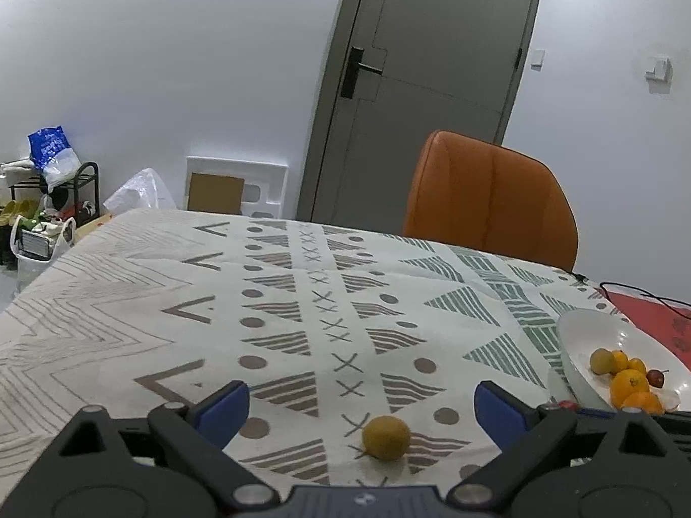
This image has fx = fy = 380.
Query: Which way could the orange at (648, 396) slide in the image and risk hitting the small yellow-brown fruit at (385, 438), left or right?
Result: left
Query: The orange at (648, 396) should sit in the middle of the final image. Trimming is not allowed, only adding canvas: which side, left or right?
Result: right
